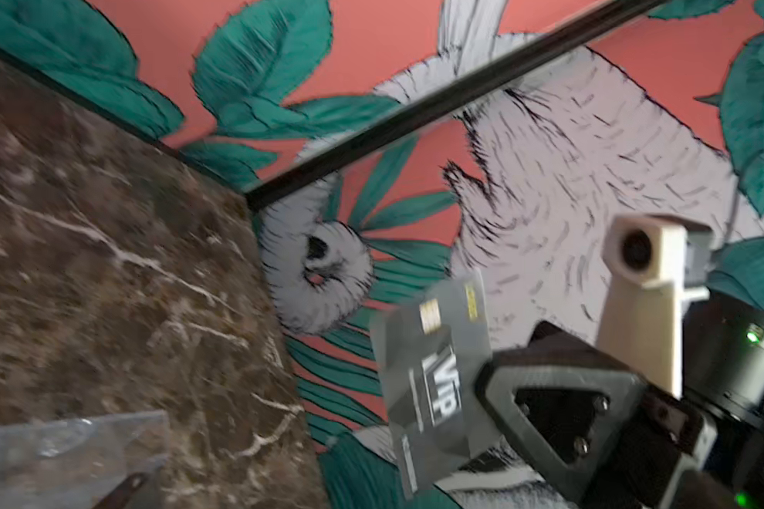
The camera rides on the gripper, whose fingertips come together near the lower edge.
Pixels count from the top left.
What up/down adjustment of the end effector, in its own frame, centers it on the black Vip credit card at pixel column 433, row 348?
Down: 0.059 m.

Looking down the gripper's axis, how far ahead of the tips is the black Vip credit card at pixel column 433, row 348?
0.105 m.

